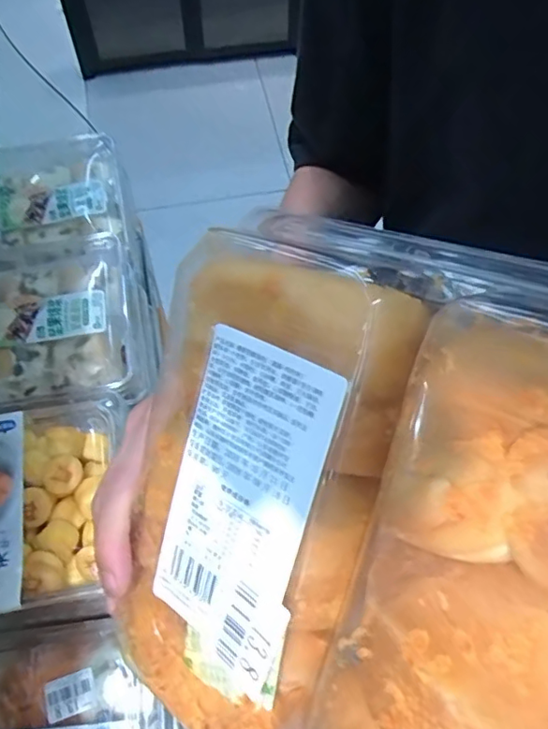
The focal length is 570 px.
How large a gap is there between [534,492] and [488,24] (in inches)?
6.50

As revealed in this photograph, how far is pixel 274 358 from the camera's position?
18.1 centimetres

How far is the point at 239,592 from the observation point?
192 millimetres

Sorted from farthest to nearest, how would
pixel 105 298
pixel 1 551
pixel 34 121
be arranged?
pixel 34 121 → pixel 105 298 → pixel 1 551

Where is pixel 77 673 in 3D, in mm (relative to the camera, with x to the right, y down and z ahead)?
(-162, 254, 459)

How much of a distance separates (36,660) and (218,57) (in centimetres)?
192.9

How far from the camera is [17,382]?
1.956 ft

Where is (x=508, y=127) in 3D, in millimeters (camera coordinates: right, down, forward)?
(85, -86, 210)

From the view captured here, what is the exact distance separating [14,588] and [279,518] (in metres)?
0.342

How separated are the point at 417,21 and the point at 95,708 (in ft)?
1.668

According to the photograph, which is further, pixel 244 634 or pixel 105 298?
pixel 105 298

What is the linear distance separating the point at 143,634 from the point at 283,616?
7.9 cm

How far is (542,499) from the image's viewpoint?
13.8cm

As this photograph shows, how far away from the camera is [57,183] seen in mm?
759

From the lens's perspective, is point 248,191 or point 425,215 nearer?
point 425,215

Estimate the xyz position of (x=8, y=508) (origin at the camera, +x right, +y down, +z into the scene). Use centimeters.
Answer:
(-21.7, 11.8, 46.2)

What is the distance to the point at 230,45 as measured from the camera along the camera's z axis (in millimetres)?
1934

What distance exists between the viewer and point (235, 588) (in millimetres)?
193

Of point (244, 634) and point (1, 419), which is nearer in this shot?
point (244, 634)

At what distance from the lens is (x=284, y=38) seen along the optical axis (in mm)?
2050

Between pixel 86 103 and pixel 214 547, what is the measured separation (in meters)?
2.040

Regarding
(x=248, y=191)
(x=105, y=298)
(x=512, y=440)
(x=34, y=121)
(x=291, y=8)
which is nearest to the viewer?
(x=512, y=440)

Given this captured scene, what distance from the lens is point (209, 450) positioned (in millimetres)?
198
